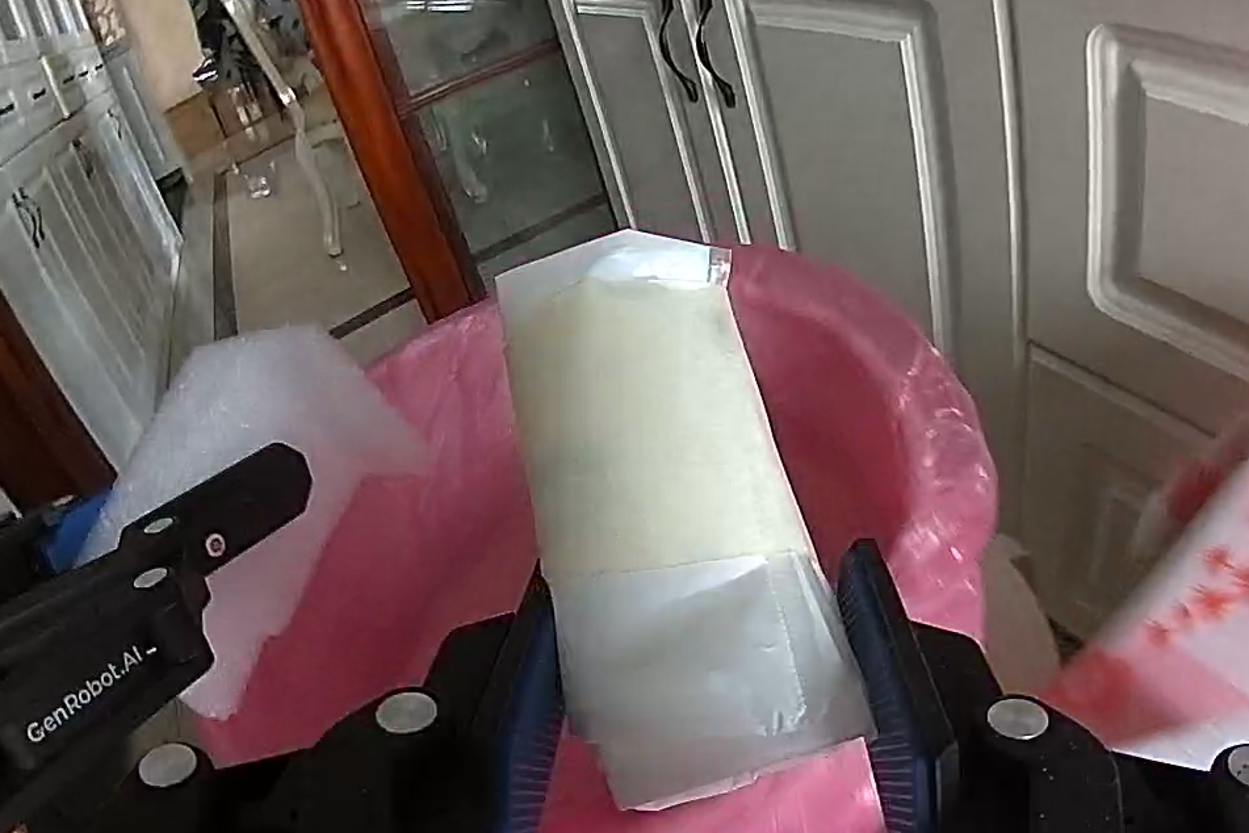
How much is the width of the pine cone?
I don't see the pine cone anywhere in the frame.
